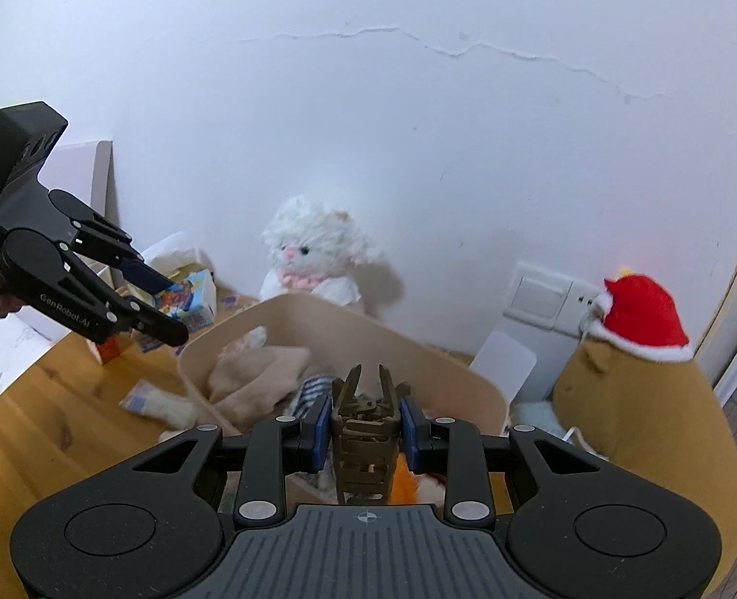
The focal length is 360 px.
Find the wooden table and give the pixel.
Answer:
(40, 417)

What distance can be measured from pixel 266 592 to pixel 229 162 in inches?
23.77

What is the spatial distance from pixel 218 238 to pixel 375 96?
0.37 meters

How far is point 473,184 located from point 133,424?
54.4cm

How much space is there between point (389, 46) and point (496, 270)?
1.157ft

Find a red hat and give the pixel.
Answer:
(644,314)

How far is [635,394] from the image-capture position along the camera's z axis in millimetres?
335

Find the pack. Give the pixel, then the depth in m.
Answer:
(191, 299), 0.225 m

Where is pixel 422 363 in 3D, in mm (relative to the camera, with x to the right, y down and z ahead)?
(60, 70, 392)

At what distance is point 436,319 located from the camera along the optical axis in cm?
57.1

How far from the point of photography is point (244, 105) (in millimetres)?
480

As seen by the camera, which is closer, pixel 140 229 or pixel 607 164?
pixel 607 164

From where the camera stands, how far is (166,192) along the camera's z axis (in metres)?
0.59

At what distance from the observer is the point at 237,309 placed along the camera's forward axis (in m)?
0.61

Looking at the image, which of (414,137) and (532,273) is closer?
(414,137)

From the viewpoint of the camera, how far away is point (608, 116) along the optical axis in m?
0.35

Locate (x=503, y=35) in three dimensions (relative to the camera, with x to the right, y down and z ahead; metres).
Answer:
(0.170, -0.341, 0.346)

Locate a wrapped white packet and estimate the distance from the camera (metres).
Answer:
(159, 406), 0.379 metres

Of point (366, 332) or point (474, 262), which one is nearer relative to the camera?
point (366, 332)

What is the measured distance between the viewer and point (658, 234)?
39.8 cm

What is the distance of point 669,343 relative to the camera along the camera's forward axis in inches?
12.96

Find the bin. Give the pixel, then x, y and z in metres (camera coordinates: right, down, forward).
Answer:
(446, 369), at (0.083, 0.074, 0.376)
